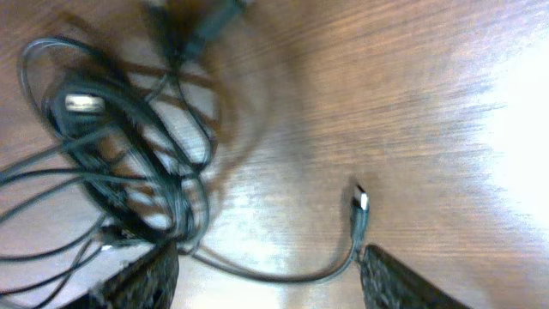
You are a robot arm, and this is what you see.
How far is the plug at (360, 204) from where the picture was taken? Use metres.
approximately 0.132 metres
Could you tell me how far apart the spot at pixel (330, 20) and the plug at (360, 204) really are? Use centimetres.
approximately 8.2 centimetres
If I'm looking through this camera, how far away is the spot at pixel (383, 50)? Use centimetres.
approximately 9.6 centimetres
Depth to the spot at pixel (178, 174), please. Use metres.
approximately 0.156 metres
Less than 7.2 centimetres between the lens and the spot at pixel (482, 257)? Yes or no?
no
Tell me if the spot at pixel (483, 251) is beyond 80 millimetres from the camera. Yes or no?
yes
